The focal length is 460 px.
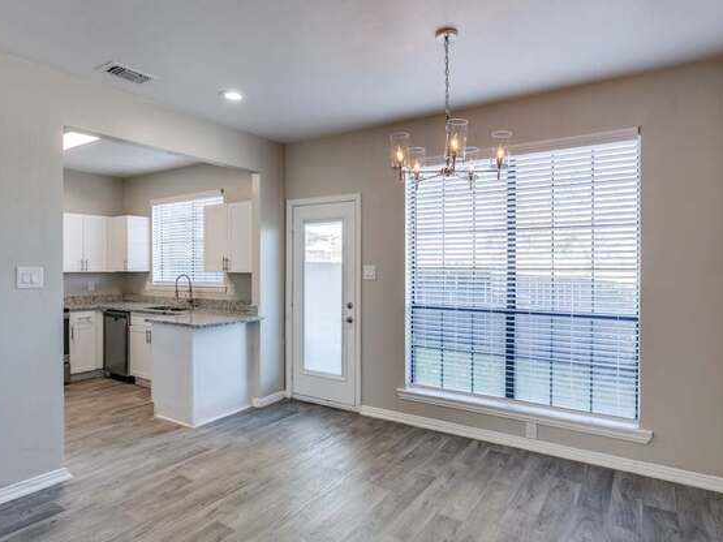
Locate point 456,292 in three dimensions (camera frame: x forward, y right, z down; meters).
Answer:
(3.91, 0.82, 0.18)

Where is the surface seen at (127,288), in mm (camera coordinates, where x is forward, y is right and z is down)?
(6793, -3451, 259)

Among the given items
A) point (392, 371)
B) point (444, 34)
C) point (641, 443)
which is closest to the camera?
point (444, 34)

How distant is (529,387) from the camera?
11.7 ft

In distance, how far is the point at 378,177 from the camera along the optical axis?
14.0 feet

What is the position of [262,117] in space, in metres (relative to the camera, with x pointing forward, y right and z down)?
(4.06, -0.87, -1.36)

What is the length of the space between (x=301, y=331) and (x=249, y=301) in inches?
35.8

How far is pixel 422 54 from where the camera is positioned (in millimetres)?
2823

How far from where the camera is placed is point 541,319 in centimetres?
351

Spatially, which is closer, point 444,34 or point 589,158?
point 444,34

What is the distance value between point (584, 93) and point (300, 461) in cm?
338

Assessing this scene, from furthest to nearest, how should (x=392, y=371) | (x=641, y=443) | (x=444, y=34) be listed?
(x=392, y=371), (x=641, y=443), (x=444, y=34)

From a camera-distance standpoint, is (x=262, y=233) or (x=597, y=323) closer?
(x=597, y=323)

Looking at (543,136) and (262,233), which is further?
(262,233)

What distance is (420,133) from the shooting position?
4.05 metres

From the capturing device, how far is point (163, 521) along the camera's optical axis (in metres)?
2.56

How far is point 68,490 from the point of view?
2920 millimetres

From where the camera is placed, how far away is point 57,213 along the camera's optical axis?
10.0 ft

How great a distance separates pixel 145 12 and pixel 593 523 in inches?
144

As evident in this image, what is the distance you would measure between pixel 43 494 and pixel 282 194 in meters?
3.21

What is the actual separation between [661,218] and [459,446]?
2.20 meters

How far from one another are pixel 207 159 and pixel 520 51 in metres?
2.75

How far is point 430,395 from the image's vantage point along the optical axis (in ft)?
13.1
